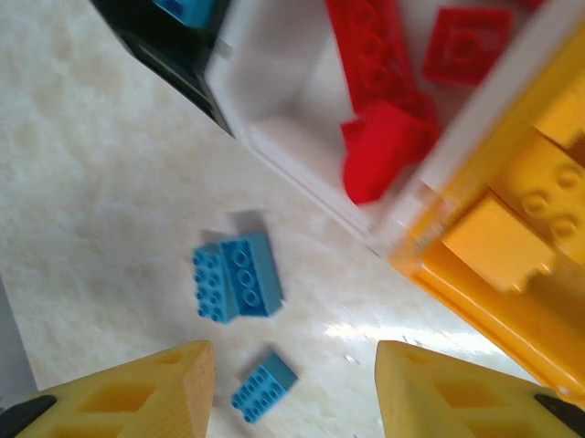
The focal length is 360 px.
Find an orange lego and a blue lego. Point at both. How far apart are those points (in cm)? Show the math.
Orange lego: at (490, 239), depth ≈ 16.9 cm
Blue lego: at (269, 383), depth ≈ 29.5 cm
Offset in the image plane ≈ 16.8 cm
Depth offset = 29.5 - 16.9 = 12.6 cm
Total distance = √(offset in the image plane² + depth offset²) = √(16.8² + 12.6²) = 21.0 cm
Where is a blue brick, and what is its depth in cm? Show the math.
Pixel: (249, 260)
Edge pixels: (242, 236), (262, 316)
Apparent size = √((262 - 242)² + (316 - 236)²) = 82 px
Real size ≈ 6.4 cm
Depth = focal length · real size / apparent size = 360 · 6.4 / 82 = 28.1 cm
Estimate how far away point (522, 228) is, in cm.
16.2
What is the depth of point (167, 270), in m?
0.36
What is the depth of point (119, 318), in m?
0.43
